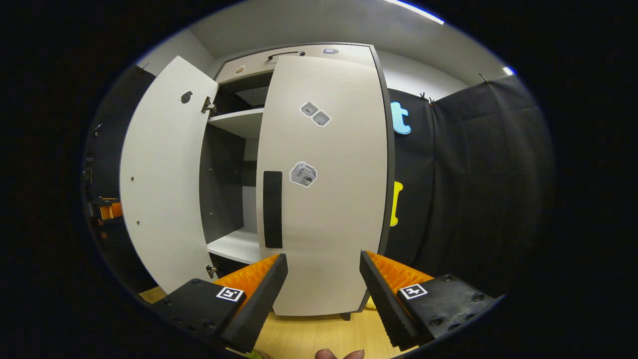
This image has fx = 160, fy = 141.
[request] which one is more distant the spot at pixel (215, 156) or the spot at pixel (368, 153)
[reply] The spot at pixel (215, 156).
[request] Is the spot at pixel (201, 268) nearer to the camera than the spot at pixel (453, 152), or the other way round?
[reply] The spot at pixel (201, 268).
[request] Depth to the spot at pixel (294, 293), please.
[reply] 31.2cm.
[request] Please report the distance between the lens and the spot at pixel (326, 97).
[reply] 29.2cm.
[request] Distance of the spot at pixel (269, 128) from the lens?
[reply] 29.2cm.
